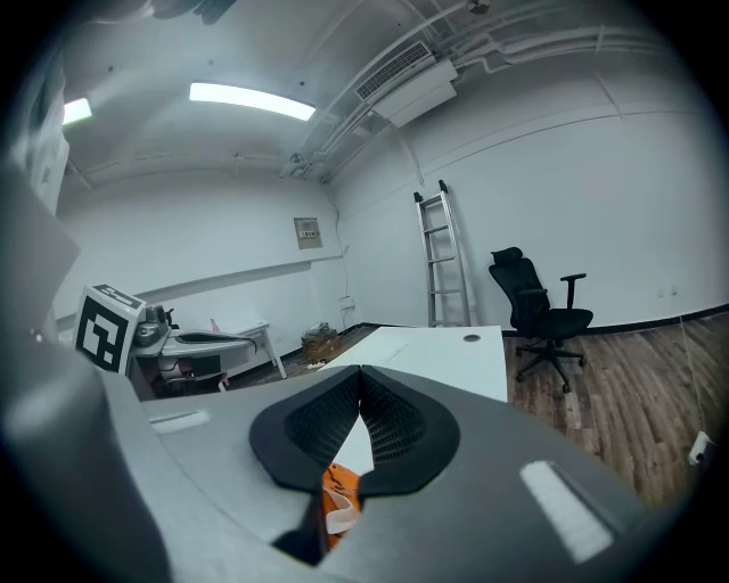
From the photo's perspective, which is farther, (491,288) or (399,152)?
(399,152)

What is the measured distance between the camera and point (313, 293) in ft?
8.71

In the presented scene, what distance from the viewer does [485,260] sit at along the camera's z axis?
5.096 feet

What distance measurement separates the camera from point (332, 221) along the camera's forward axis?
2.93m

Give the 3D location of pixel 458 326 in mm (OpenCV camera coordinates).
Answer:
(1013, 433, 1716)

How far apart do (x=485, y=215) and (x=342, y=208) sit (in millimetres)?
2228

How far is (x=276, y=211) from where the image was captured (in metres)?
2.25

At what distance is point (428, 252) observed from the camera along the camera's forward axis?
1.84 m

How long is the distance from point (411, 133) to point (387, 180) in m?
0.69

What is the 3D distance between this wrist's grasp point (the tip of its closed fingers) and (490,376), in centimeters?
42.1

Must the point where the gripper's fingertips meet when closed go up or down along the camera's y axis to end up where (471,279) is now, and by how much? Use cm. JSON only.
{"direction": "up", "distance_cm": 13.2}

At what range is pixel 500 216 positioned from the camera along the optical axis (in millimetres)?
1348

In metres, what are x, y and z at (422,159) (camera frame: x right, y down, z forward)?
(0.674, -1.526, 1.726)

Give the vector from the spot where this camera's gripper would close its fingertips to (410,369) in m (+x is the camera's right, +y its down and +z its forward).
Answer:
(0.141, 0.195, 0.368)

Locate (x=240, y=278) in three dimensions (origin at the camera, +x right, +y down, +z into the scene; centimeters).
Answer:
(-163.5, -10.9, 194.7)

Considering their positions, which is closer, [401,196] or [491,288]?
[491,288]

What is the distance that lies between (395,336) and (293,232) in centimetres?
233.9

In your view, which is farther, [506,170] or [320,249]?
[320,249]

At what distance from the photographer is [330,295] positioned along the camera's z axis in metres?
2.86

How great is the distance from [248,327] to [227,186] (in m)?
1.92

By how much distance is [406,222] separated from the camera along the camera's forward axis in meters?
2.10

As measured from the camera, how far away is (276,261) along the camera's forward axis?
2239 millimetres

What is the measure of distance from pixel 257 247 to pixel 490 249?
2.79 metres

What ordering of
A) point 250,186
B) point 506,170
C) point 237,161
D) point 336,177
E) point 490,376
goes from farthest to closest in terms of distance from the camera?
point 336,177 > point 250,186 > point 237,161 > point 506,170 > point 490,376

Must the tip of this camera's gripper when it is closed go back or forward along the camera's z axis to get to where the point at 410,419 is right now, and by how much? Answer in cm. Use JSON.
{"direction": "back", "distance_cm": 4.4}

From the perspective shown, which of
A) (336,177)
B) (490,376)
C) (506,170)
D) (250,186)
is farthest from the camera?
(336,177)

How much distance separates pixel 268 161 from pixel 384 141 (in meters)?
1.69
